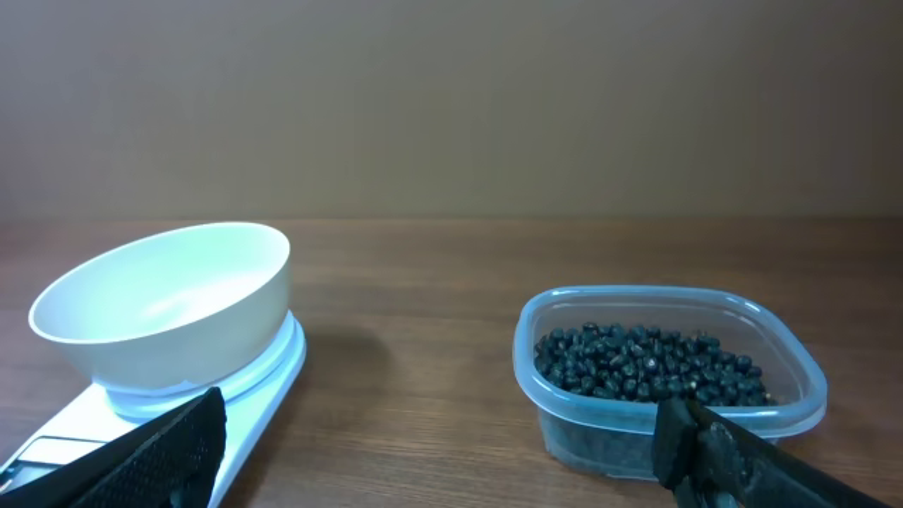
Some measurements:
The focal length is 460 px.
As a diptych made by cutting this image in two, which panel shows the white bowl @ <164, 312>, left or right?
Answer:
left
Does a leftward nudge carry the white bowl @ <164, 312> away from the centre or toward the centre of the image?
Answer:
away from the centre
